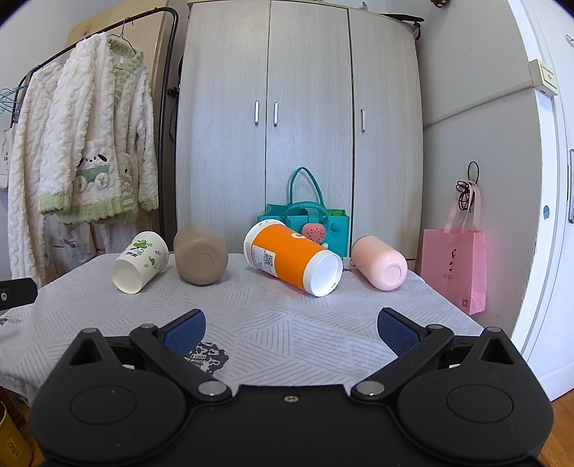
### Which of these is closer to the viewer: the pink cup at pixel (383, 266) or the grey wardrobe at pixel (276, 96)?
The pink cup.

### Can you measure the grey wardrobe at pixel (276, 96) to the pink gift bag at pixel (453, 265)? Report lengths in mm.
About 899 mm.

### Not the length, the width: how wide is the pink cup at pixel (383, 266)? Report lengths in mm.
About 57 mm.

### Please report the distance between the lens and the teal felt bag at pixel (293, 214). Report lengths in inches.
About 35.5 in.

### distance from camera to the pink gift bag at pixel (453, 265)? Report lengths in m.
About 0.788 m.

